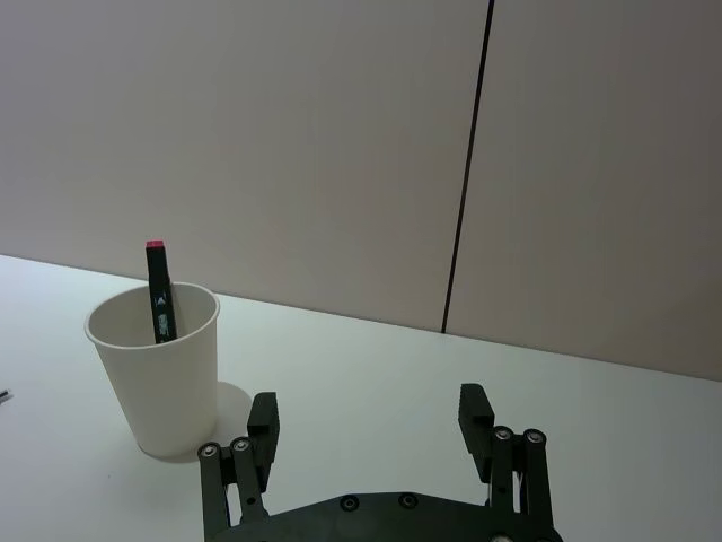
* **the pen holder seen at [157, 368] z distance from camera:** 290 millimeters.
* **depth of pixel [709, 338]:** 427 millimeters.
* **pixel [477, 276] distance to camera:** 466 millimeters.
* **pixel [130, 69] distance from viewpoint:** 464 millimeters.
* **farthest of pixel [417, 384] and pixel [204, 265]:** Pixel [204, 265].
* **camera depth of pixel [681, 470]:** 353 millimeters.
